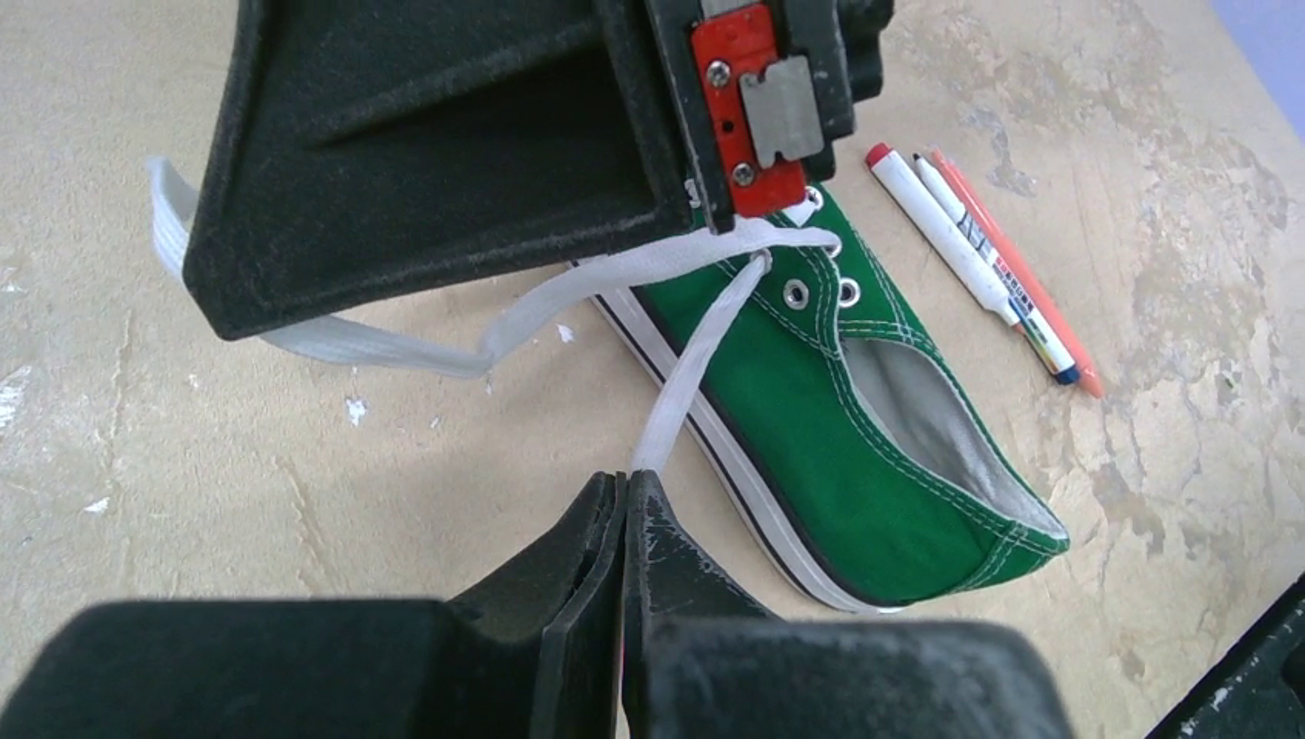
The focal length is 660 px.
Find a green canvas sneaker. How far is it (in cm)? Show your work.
Pixel: (890, 508)
Endpoints: (739, 508), (945, 364)
Span in the image = sqrt((945 - 739)^2 + (508 - 364)^2) = 251 px
Physical span ≈ 7.9 cm
Distance = focal length * physical span / span in the image = 660 * 7.9 / 251 = 20.8 cm
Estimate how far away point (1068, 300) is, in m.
0.336
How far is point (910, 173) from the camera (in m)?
0.305
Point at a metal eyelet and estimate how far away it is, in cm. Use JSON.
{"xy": [794, 288], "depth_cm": 20.5}
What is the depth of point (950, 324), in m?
0.298
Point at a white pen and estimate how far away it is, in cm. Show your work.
Pixel: (894, 176)
Endpoints: (873, 148), (1015, 324)
Span in the image = sqrt((1015 - 873)^2 + (324 - 148)^2) = 226 px
Physical span ≈ 10.5 cm
Distance = focal length * physical span / span in the image = 660 * 10.5 / 226 = 30.7 cm
